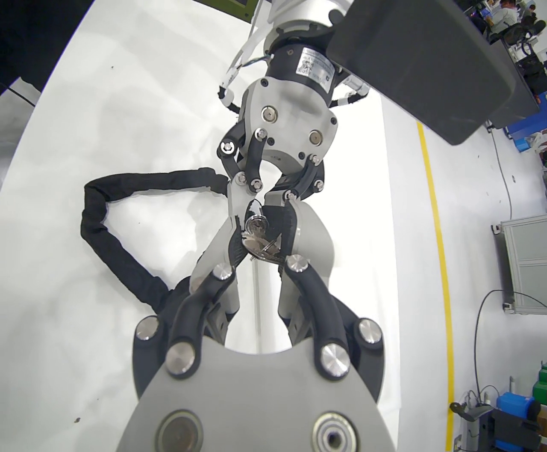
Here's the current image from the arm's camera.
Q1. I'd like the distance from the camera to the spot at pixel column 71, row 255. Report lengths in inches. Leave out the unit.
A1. 8.7

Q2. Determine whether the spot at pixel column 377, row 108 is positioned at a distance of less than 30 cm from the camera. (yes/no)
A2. No.

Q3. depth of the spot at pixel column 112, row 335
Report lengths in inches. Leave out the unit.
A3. 8.7

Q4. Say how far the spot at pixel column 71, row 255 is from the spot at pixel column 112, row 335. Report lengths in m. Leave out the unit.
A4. 0.101

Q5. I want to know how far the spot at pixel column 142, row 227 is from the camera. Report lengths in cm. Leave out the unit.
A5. 25.2

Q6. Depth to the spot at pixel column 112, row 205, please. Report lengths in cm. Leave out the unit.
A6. 24.4

